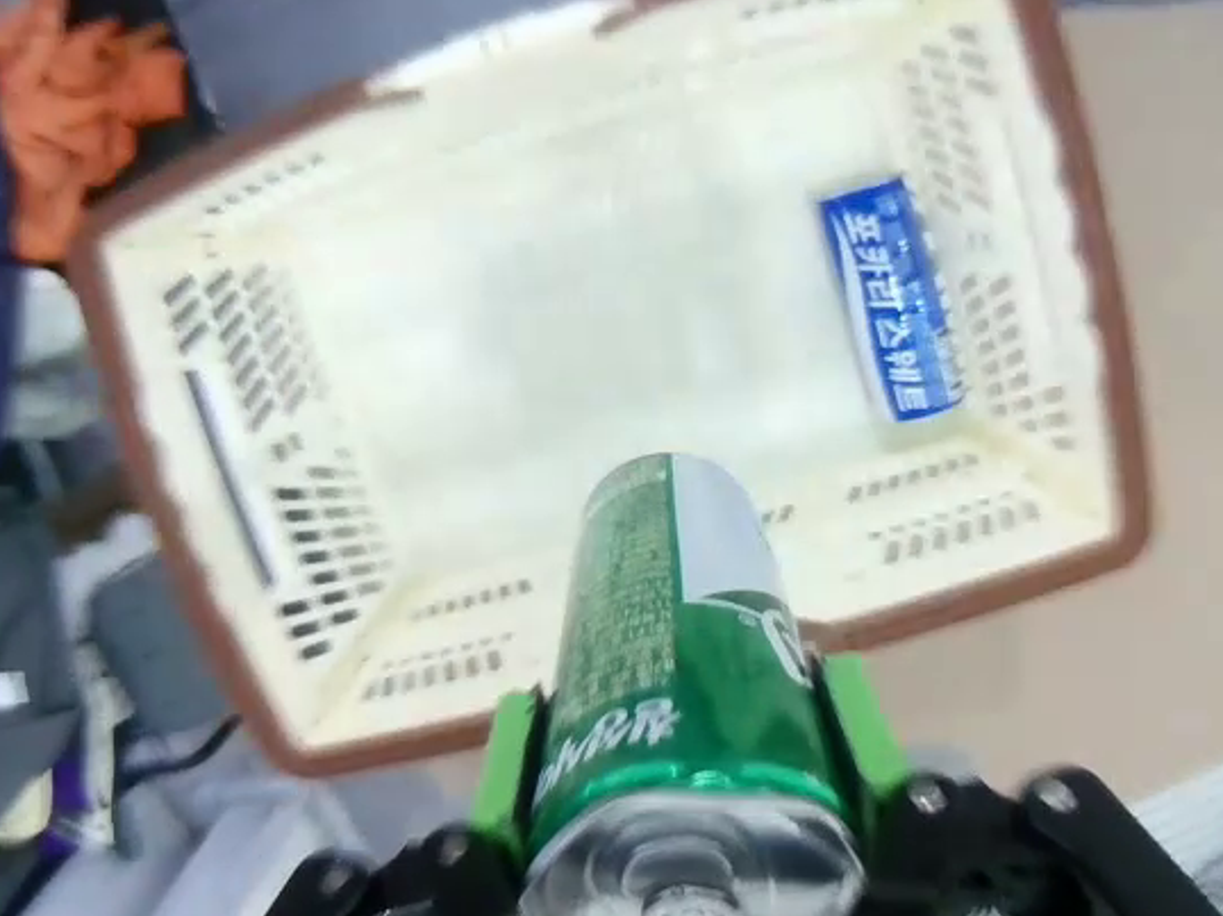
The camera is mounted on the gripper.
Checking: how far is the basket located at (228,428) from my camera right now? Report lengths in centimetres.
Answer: 34.9
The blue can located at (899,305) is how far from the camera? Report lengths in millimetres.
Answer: 417
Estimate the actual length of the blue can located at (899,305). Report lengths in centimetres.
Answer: 12.9
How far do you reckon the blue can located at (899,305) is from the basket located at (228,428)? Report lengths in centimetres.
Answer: 34.1
